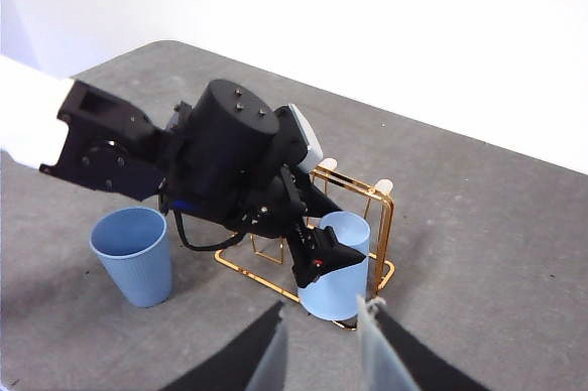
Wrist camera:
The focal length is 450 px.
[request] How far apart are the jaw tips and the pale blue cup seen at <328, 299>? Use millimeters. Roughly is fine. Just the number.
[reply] 370
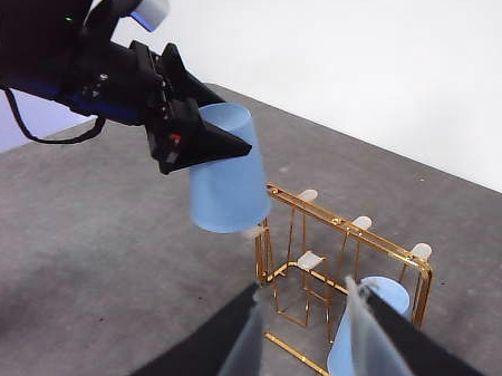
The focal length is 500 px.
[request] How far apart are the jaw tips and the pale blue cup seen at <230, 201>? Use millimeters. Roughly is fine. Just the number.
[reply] 345
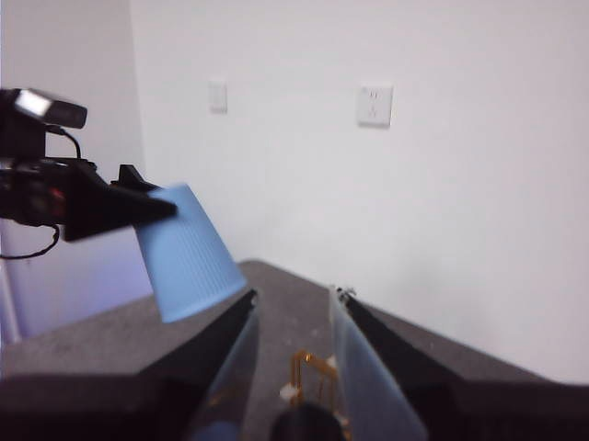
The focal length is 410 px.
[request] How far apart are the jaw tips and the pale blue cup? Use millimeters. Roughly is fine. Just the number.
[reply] 197
